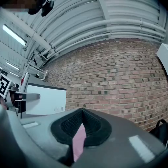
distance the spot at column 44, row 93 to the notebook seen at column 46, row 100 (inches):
1.3
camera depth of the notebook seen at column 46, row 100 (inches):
7.6
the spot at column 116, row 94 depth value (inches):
21.1
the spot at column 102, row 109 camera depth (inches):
21.3
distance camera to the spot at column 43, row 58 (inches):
59.7
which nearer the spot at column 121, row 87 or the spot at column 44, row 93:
spot at column 44, row 93
